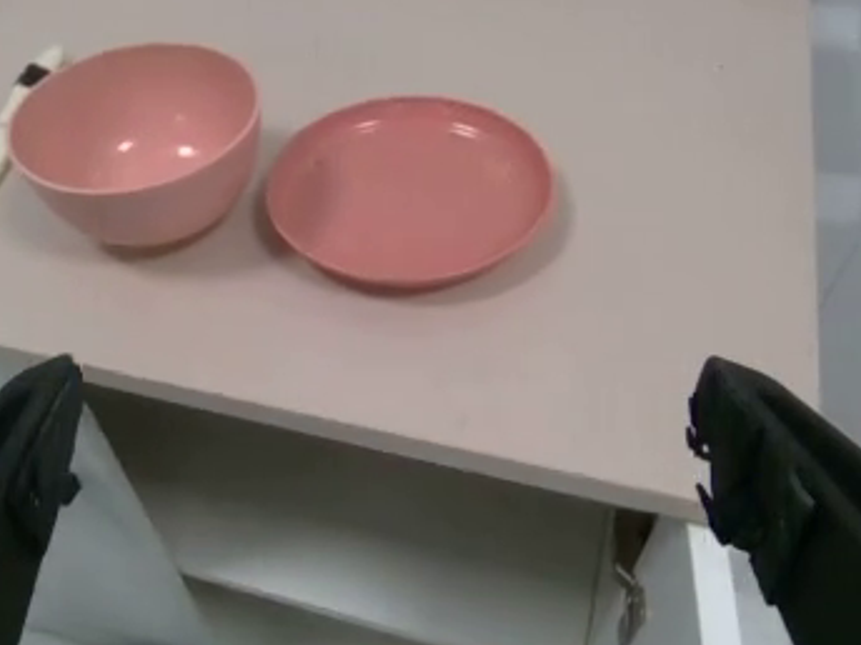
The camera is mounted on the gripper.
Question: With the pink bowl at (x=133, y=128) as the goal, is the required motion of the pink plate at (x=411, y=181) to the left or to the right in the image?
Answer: Left.

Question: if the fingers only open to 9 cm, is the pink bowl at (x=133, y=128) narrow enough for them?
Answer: No.

